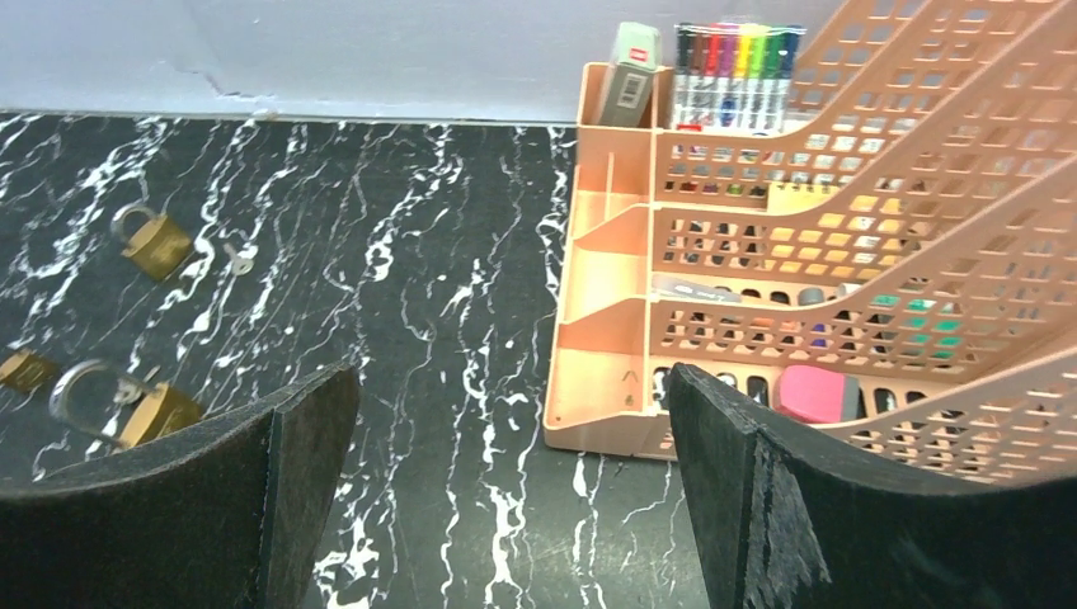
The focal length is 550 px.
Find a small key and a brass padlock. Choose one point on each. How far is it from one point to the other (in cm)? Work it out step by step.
Small key: pixel (240, 263), depth ≈ 50.5 cm
Brass padlock: pixel (159, 248), depth ≈ 48.4 cm
Gap across the image ≈ 6.3 cm
Depth gap = 50.5 - 48.4 = 2.1 cm
Distance = √(gap across the image² + depth gap²) = √(6.3² + 2.1²) = 6.6 cm
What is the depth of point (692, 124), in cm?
48.8
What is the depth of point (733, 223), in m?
0.415
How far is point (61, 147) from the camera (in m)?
0.591
